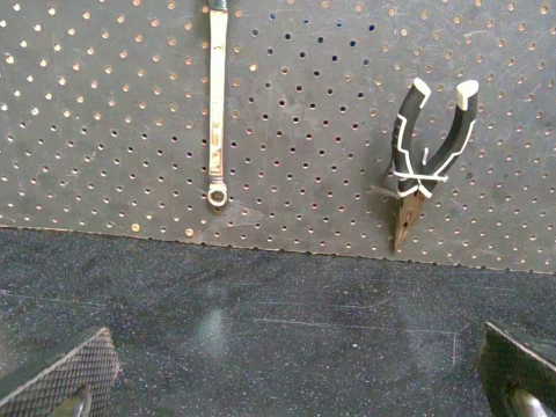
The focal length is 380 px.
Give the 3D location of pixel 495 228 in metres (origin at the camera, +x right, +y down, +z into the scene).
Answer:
(0.213, 0.020, 0.360)

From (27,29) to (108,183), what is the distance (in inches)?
5.36

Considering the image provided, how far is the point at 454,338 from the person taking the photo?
0.967 ft

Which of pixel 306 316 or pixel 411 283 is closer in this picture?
pixel 306 316

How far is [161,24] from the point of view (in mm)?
295

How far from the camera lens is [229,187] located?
0.35 meters

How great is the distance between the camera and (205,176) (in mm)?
348

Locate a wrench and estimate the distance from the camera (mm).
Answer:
(218, 104), 316 mm

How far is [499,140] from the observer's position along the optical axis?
1.062 feet

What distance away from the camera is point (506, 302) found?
0.34 m

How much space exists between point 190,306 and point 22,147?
0.692 ft

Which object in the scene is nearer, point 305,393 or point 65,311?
point 305,393

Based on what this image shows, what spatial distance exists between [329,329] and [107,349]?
22.3cm

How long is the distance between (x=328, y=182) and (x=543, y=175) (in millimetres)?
197

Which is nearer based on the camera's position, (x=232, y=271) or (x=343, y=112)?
(x=343, y=112)

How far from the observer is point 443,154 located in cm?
29.9

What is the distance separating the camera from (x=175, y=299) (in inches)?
12.23

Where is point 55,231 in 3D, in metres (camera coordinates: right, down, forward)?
(-0.222, 0.022, 0.377)
